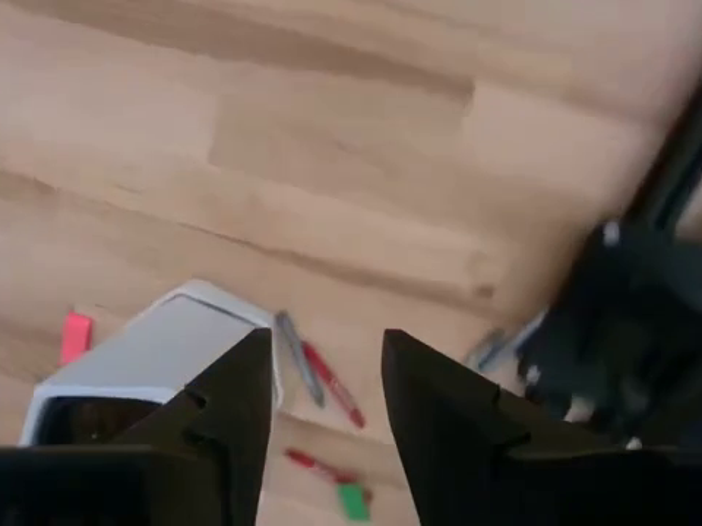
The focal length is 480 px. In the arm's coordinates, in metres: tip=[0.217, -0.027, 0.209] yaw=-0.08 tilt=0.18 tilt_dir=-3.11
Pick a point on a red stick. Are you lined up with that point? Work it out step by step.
Red stick: pixel (331, 383)
Going straight down, the gripper lands at: (361, 171)
Offset right in the picture ≈ -0.013 m
Offset up in the picture ≈ -0.164 m
Picture right, in the arm's axes = (cos(yaw), sin(yaw)) = (cos(-0.08), sin(-0.08)) = (0.997, -0.080)
Picture up, in the arm's axes = (-sin(yaw), cos(yaw)) = (0.080, 0.997)
Move = offset right · picture right + offset up · picture up = -0.013 · (0.997, -0.080) + (-0.164) · (0.080, 0.997) = (-0.026, -0.162) m
Goal = tip + move = (0.217, -0.027) + (-0.026, -0.162) = (0.191, -0.189) m
Distance to move = √((-0.026)² + (-0.162)²) = 0.164 m
Lined up (within 0.02 m)? 0.164 ≥ 0.02, so no
